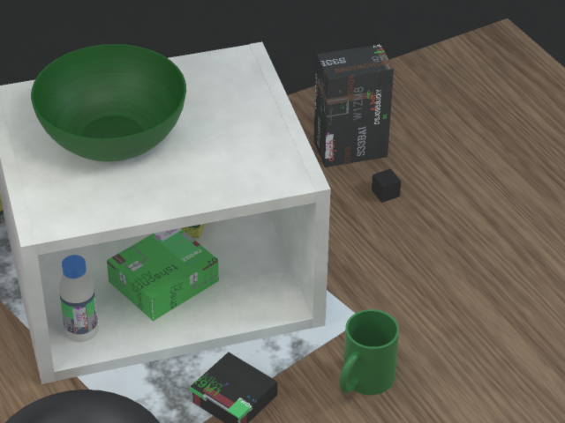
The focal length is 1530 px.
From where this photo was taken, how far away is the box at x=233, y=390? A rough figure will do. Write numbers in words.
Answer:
Six feet.
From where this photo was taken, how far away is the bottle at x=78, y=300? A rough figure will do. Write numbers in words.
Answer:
Six feet.
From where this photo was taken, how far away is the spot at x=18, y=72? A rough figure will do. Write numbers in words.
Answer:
Twelve feet.
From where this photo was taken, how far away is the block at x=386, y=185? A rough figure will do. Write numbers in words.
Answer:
Seven feet.
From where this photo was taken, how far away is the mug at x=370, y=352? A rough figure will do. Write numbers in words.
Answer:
Six feet.
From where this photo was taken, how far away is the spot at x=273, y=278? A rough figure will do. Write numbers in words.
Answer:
Seven feet.
